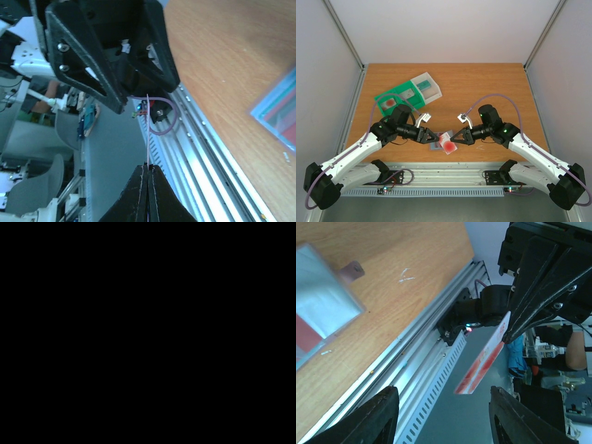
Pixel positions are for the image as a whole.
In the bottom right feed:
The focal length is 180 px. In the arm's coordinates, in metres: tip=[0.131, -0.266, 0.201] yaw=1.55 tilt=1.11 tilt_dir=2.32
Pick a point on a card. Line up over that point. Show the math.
Card: pixel (481, 363)
Where the gripper would land: (303, 380)
Offset right in the image ≈ 0.030 m
Offset up in the image ≈ 0.018 m
Image right, in the arm's axes = (cos(yaw), sin(yaw)) = (cos(1.55), sin(1.55)) = (0.021, 1.000)
Image up, in the arm's axes = (-sin(yaw), cos(yaw)) = (-1.000, 0.021)
Move = offset right × image right + offset up × image up = 0.030 × (0.021, 1.000) + 0.018 × (-1.000, 0.021) = (-0.017, 0.030) m
Goal = tip + move = (0.131, -0.266) + (-0.017, 0.030) = (0.114, -0.236) m
Distance to move = √((-0.017)² + 0.030²) = 0.034 m
Lined up to begin with (within 0.02 m)? 0.034 ≥ 0.02, so no
